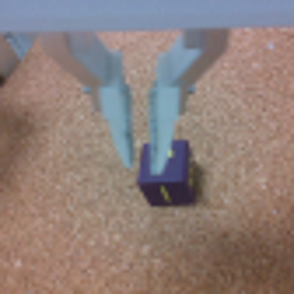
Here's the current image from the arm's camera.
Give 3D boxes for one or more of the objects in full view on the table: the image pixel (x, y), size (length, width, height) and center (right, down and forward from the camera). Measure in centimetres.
1. purple cube: [176, 183]; [4.2, 3.5, 3.8]; [1.7, 1.8, 26.8] cm

